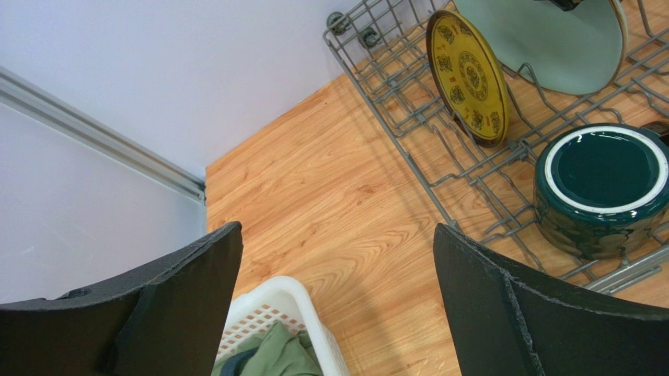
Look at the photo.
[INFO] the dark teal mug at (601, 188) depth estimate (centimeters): 23.6
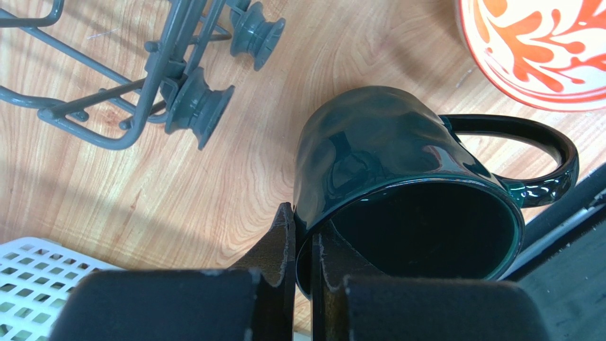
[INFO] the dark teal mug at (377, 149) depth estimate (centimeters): 11.3
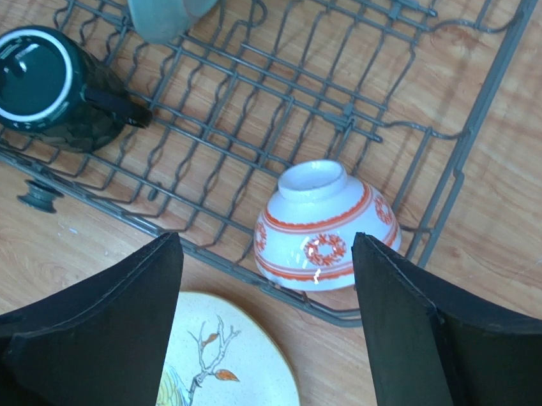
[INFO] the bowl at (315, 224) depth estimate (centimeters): 27.6
